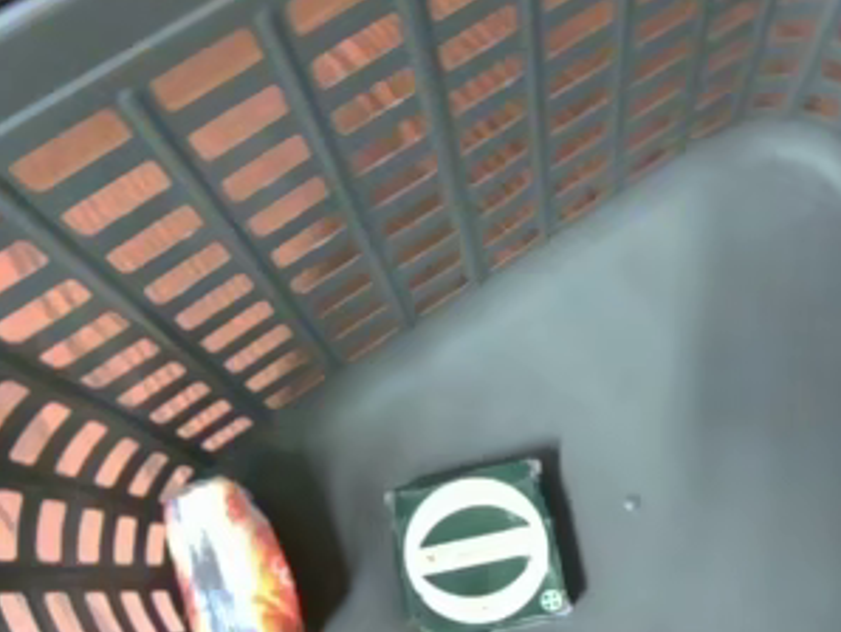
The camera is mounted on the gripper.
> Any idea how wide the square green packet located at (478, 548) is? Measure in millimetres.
62 millimetres
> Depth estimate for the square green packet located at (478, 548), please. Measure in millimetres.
362 millimetres
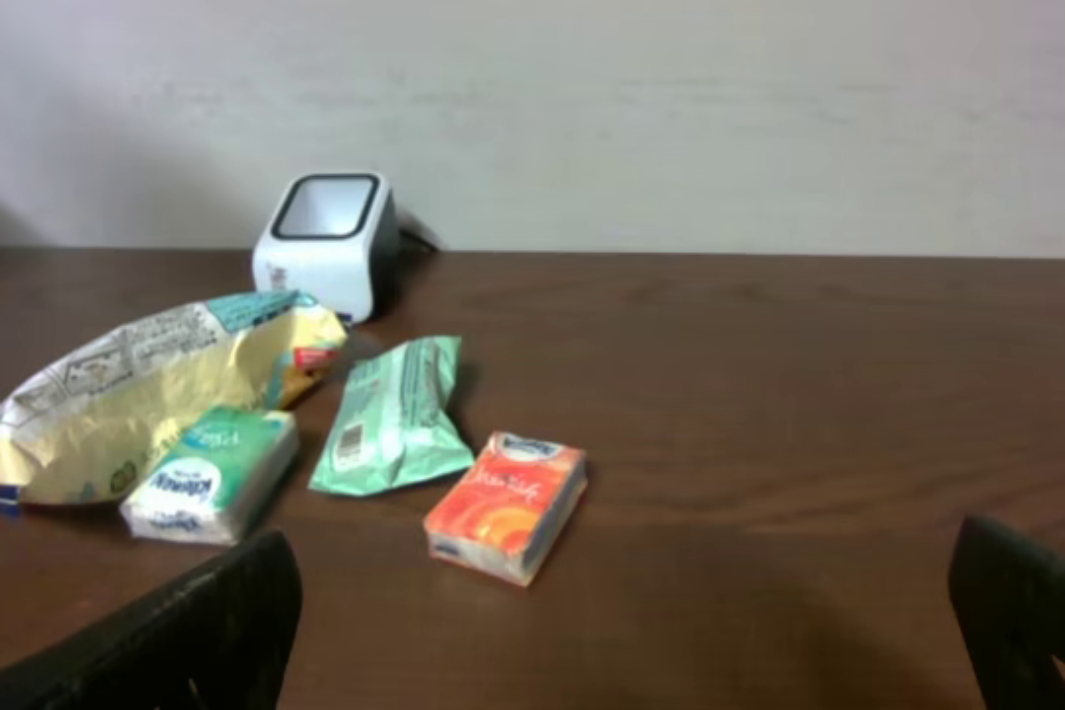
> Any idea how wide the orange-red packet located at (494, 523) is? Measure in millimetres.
52 millimetres
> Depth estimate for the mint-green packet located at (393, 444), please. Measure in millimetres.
328 millimetres
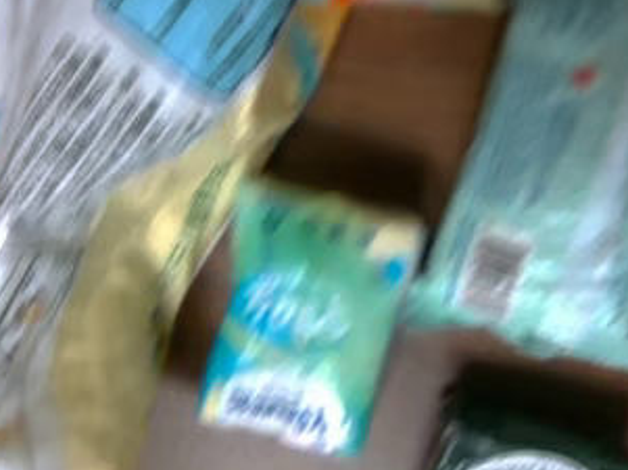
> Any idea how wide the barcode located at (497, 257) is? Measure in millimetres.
15 millimetres
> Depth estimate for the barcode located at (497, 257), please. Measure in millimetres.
184 millimetres
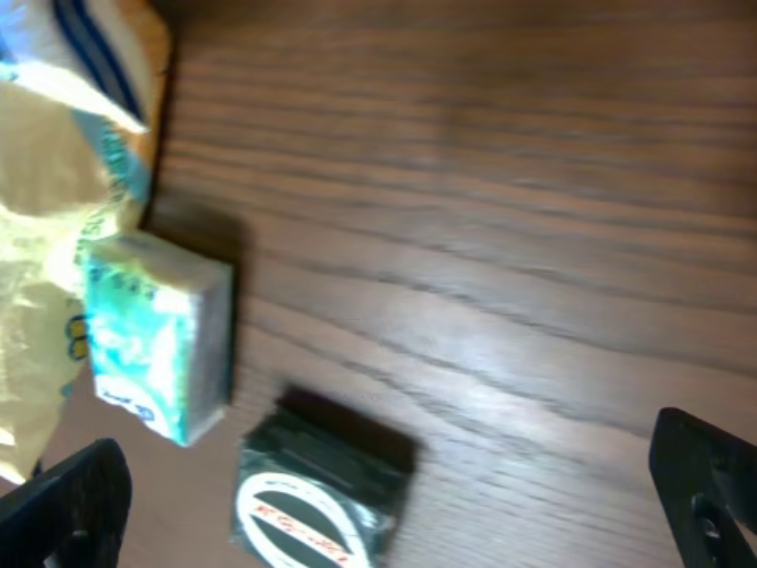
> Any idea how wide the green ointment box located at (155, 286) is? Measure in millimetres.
50 millimetres
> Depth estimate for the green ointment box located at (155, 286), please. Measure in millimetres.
172 millimetres
